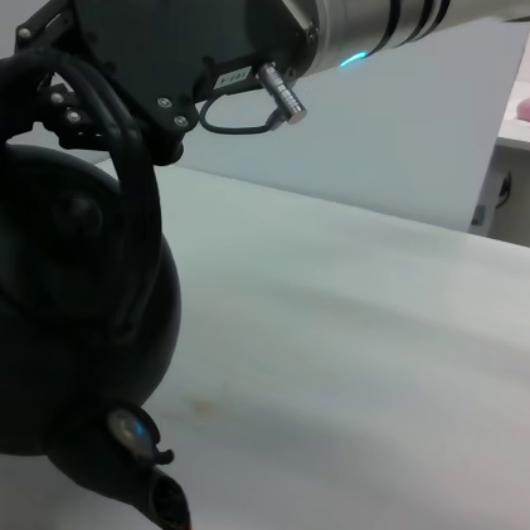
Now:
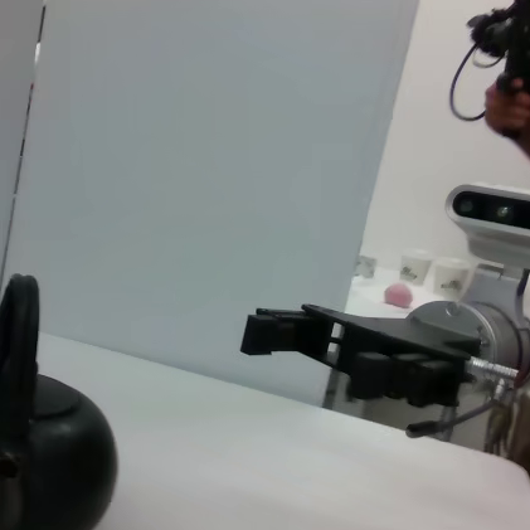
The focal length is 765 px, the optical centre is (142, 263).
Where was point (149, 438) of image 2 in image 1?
[290, 268]
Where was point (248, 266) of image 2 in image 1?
[390, 83]
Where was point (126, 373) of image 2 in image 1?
[256, 203]
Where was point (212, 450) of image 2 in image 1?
[356, 278]
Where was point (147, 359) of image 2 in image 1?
[276, 188]
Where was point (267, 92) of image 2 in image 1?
out of view
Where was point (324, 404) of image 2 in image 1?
[467, 229]
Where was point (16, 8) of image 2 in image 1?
out of view
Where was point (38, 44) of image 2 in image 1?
out of view
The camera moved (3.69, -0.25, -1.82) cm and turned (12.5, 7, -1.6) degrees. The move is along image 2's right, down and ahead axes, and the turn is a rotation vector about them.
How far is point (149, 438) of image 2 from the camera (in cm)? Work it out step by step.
Match in image 1: (290, 268)
Lens distortion: small
With the camera's turn undone = (290, 268) rotated by (-12.5, -7, 1.6) degrees = (194, 439)
Parallax in x = 194 - 149 = 45 px
Pixels from centre = 194 - 142 = 52 px
Depth = (focal length * move right - pixels from centre * move ahead) / parallax = (765 * 3.69 - 52 * (-1.82)) / 45 = (2822.85 - (-94.64)) / 45 = 2917.49 / 45 = 64.8 cm
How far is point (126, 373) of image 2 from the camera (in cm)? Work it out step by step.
Match in image 1: (256, 203)
Lens distortion: small
With the camera's turn undone = (256, 203) rotated by (-12.5, -7, 1.6) degrees = (161, 373)
Parallax in x = 161 - 126 = 35 px
Pixels from centre = 161 - 142 = 19 px
Depth = (focal length * move right - pixels from centre * move ahead) / parallax = (765 * 3.69 - 19 * (-1.82)) / 35 = (2822.85 - (-34.58)) / 35 = 2857.43 / 35 = 81.6 cm
